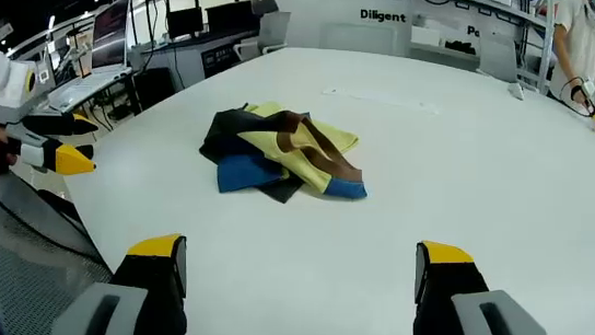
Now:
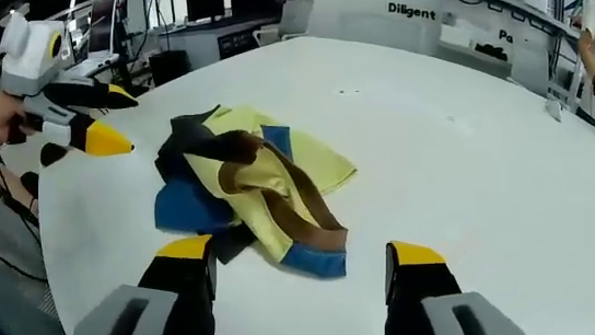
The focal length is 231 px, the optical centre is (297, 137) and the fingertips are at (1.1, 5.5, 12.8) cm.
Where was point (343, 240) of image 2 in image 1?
[360, 176]
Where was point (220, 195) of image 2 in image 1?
[276, 155]
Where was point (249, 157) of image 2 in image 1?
[294, 128]
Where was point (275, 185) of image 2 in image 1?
[310, 146]
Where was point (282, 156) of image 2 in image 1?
[314, 127]
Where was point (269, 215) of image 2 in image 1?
[310, 164]
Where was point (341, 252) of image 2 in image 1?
[361, 182]
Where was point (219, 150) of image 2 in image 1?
[270, 126]
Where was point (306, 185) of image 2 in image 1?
[329, 146]
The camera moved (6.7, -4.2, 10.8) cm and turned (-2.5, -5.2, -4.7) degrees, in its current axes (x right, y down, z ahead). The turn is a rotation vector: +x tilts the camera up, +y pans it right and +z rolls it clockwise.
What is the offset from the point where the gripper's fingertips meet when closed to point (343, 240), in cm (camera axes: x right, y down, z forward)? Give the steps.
Same point in image 1: (360, 176)
Lens distortion: too large to triangulate
Depth by eye ≈ 18.3 cm
Right of the camera ≈ 4.0 cm
Down from the camera ≈ 8.9 cm
From the fingertips = (right, down, depth) - fingertips = (4.0, 8.9, 18.3) - (1.1, 5.5, 12.8) = (2.9, 3.4, 5.5) cm
Is that point where the fingertips would close? no
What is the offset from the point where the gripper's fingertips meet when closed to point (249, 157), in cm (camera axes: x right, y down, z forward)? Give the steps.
Same point in image 1: (294, 128)
Lens distortion: small
Corrected for the turn = (294, 128) rotated by (2.5, 5.2, 4.7) degrees = (316, 118)
Shift in x = 316 - 249 = 67 px
Pixels from centre = 316 - 297 = 19 px
Depth = (focal length × move right - pixels from centre × move ahead) / shift = (231 × 6.7 - 19 × 10.8) / 67 = (1547.7 - 205.2) / 67 = 1342.5 / 67 = 20.0 cm
Right of the camera = (x - centre x) × depth / focal length = (249 - 297) × 20.0 / 231 = -4.2 cm
Down from the camera = (y - centre y) × depth / focal length = (157 - 137) × 20.0 / 231 = 1.7 cm
From the fingertips = (right, down, depth) - fingertips = (-4.2, 1.7, 20.0) - (1.1, 5.5, 12.8) = (-5.3, -3.8, 7.2) cm
Is that point where the fingertips would close? no
